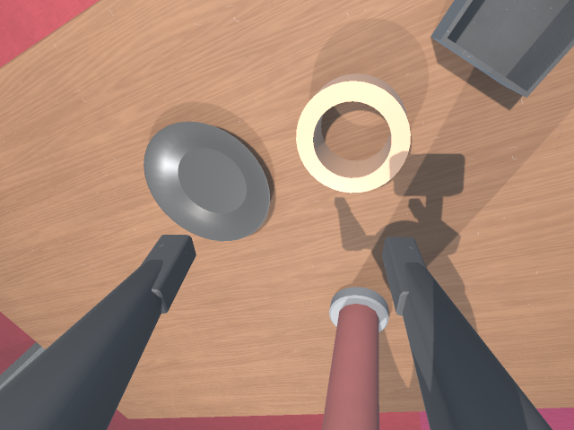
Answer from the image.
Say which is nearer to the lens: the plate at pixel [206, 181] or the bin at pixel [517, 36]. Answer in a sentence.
The bin is in front.
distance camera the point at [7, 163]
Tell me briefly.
Approximately 502 mm.
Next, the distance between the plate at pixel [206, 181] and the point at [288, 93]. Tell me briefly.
Roughly 160 mm.
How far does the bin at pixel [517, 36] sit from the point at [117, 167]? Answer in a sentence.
That's roughly 483 mm.
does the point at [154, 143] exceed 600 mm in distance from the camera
no
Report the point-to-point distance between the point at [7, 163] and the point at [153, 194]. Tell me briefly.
~243 mm
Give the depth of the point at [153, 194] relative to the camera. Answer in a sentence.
It's about 435 mm away.
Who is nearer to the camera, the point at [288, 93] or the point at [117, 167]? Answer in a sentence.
That's the point at [288, 93].
